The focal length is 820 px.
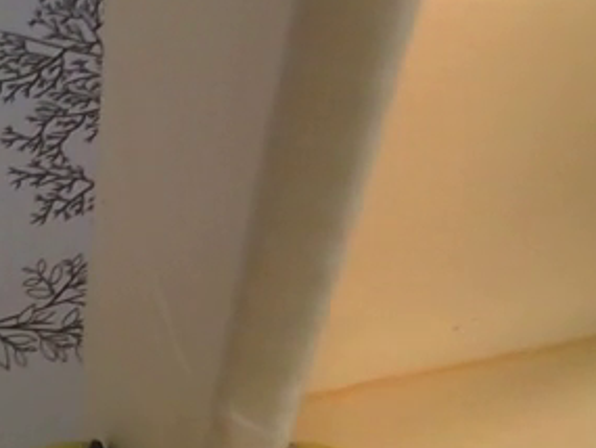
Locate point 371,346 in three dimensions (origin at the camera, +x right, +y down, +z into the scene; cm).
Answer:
(1.1, 1.8, 12.8)

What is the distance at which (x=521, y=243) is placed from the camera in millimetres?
134

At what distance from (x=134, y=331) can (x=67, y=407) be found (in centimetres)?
4.6

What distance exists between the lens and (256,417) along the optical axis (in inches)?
2.51

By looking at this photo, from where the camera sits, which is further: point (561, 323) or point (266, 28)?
point (561, 323)

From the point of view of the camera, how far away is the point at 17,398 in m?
0.115

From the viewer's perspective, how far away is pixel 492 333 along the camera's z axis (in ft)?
0.454

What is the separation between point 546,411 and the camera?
0.141 m

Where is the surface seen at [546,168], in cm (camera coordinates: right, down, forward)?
(3.7, -0.9, 13.0)

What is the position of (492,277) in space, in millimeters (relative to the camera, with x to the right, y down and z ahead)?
(30, 8, 134)

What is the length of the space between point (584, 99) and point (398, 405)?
5.4 centimetres

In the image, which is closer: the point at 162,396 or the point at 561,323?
the point at 162,396

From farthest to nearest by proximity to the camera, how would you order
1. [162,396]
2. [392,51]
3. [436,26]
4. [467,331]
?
[467,331], [436,26], [162,396], [392,51]

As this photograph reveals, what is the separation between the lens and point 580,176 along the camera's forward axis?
13.4 cm

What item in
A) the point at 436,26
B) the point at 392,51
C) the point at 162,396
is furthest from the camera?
the point at 436,26

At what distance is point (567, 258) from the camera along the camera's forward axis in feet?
0.456

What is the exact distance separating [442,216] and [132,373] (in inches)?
2.38

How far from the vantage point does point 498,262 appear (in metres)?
0.133

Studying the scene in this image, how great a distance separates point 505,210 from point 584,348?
0.034 meters

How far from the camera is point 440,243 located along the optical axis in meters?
0.126

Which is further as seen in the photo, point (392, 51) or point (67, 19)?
point (67, 19)

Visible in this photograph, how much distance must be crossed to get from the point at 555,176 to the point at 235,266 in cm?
8.7
